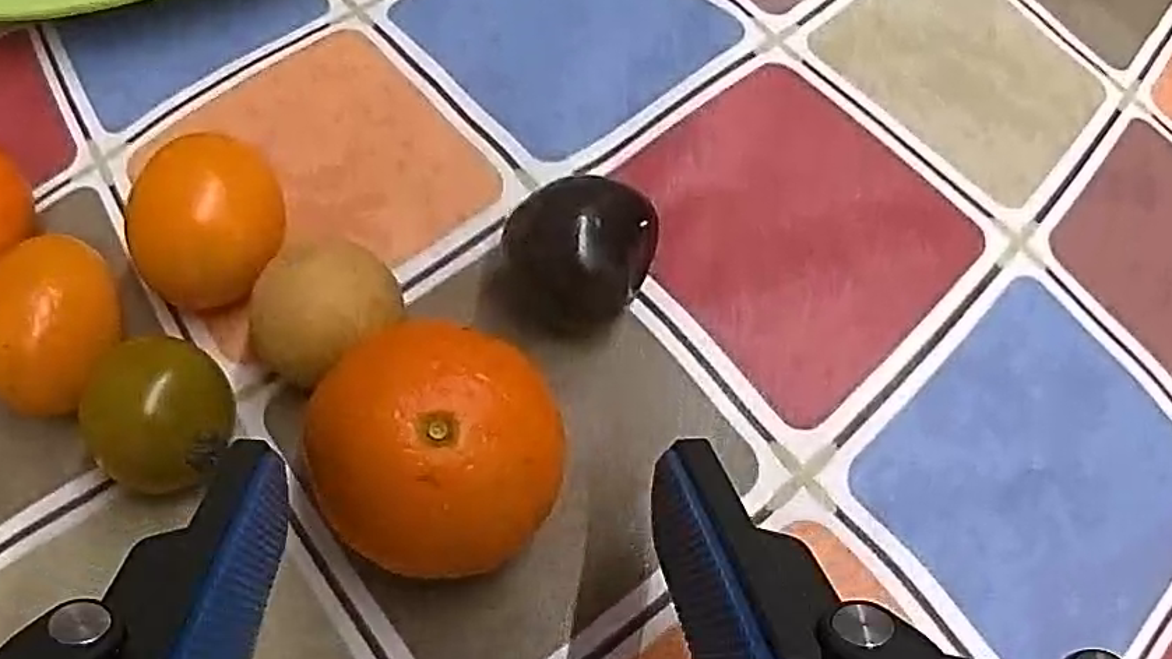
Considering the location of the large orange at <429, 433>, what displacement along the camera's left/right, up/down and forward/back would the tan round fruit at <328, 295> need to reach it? Right by 18 mm, down by 17 mm, back by 26 mm
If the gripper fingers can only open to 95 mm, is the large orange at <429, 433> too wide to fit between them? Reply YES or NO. NO
